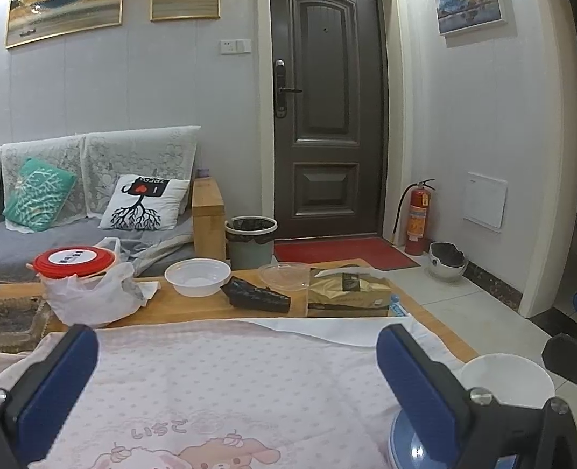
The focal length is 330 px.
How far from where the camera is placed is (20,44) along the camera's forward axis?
1.15m

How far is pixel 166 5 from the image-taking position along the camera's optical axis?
4.419 feet

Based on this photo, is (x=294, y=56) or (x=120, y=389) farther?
(x=294, y=56)

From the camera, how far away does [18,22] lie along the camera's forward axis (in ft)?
3.61

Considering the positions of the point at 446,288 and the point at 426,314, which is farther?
the point at 446,288

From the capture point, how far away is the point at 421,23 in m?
1.65

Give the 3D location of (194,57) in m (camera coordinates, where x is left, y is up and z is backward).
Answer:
(0.464, 0.929, -1.494)

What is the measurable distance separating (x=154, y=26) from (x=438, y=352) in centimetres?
182.9

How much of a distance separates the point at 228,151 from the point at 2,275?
4.119 ft

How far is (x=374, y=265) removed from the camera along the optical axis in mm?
1831

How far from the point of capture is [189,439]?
0.29 meters

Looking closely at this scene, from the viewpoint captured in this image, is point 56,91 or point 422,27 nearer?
point 56,91

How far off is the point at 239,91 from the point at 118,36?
740 millimetres

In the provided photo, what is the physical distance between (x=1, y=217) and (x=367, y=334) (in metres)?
1.81

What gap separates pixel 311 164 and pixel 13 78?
6.256 feet

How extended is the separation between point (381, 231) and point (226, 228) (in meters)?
1.24

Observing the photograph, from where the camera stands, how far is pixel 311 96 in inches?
74.89

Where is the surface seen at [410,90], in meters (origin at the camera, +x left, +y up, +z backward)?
(-0.808, 0.898, -1.863)

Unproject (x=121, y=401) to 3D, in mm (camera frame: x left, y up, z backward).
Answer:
(196, -209, -328)

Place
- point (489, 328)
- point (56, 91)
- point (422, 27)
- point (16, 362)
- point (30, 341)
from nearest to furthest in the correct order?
point (16, 362), point (30, 341), point (489, 328), point (56, 91), point (422, 27)

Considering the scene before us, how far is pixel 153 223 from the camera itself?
1289mm

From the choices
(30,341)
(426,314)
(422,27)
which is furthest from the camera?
(422,27)

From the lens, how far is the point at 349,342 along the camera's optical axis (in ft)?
1.58
